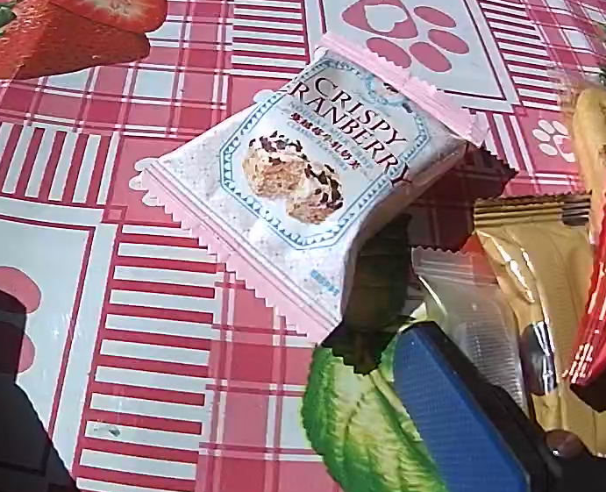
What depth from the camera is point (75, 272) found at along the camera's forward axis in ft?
0.385

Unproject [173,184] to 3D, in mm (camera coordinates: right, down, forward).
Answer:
(-32, -15, 131)

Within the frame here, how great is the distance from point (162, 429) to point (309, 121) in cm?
7.7

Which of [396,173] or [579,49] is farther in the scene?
[579,49]

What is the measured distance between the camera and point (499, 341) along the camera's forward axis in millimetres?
116

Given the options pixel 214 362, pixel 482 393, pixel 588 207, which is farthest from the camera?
pixel 588 207

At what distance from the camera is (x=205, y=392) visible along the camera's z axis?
0.363 feet

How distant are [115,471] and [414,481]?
0.063 m

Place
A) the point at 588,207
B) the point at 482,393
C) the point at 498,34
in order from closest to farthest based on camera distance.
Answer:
1. the point at 482,393
2. the point at 588,207
3. the point at 498,34

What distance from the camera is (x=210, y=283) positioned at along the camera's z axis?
0.404ft

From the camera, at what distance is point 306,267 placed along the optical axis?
12.1 cm

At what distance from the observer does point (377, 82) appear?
0.138m

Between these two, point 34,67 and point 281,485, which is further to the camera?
point 34,67

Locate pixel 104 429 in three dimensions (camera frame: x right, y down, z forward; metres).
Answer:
(-0.039, 0.039, 0.102)

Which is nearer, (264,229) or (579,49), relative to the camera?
(264,229)

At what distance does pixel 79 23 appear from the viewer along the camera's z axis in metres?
0.157

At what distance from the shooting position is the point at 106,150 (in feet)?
0.445

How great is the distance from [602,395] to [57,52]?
0.596 feet

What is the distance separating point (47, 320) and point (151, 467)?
41 mm

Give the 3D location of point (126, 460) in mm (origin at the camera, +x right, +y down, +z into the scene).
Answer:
(-33, 45, 100)

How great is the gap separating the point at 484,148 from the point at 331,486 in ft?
0.348

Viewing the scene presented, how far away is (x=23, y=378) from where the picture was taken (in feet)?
0.339

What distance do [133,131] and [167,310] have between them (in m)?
0.054
